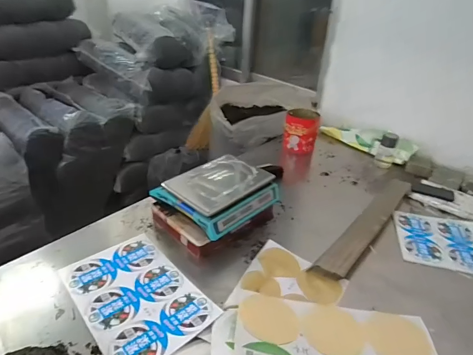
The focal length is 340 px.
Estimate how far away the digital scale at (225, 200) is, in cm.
119.3
